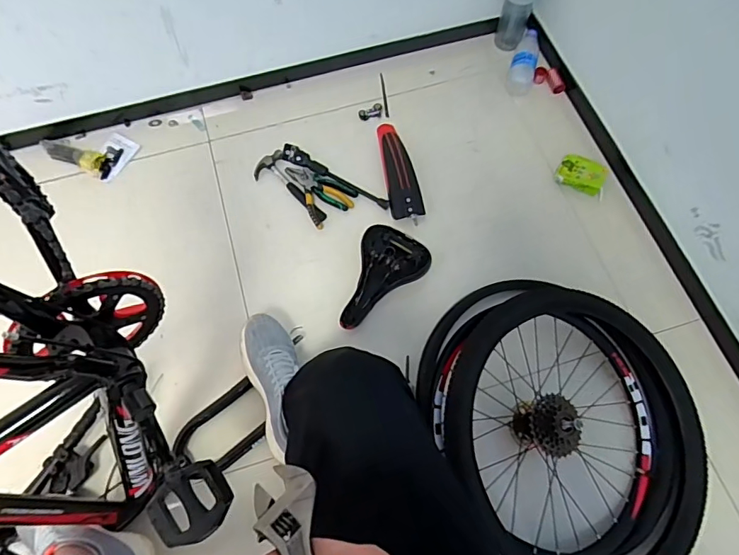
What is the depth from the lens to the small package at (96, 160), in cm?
119.6
